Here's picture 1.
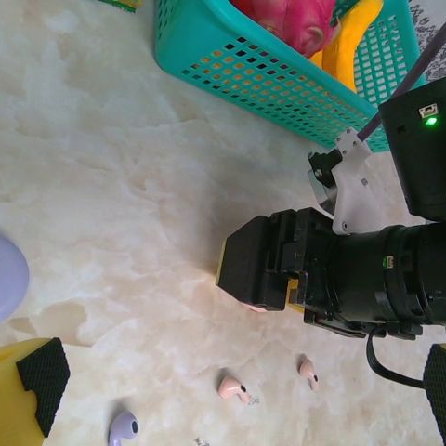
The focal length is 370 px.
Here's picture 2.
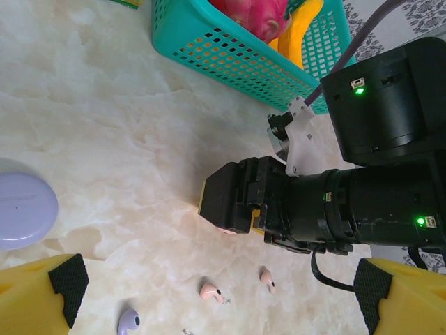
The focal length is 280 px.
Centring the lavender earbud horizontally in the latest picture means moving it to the right.
